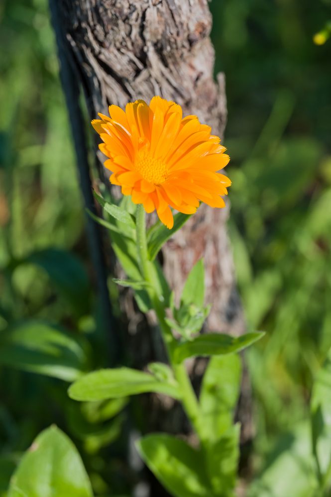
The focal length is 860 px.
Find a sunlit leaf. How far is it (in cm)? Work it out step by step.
Pixel: (220, 393)
Edges: (212, 439), (227, 354)
Size in pixels = √((227 - 212)² + (439 - 354)²) = 86 px
Real size ≈ 3.2 cm
Distance = focal length · real size / size in pixels = 860 · 3.2 / 86 = 32.0 cm
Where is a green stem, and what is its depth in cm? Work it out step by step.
Pixel: (165, 328)
Edges: (138, 207), (201, 440)
Size in pixels = √((201 - 138)² + (440 - 207)²) = 241 px
Real size ≈ 8.2 cm
Distance = focal length · real size / size in pixels = 860 · 8.2 / 241 = 29.3 cm
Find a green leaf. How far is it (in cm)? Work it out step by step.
Pixel: (119, 384)
Edges: (69, 387), (174, 383)
Size in pixels = √((174 - 69)² + (387 - 383)²) = 105 px
Real size ≈ 3.6 cm
Distance = focal length · real size / size in pixels = 860 · 3.6 / 105 = 29.5 cm
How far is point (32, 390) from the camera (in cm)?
39.5
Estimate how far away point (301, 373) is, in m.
0.418
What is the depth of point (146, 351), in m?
0.346
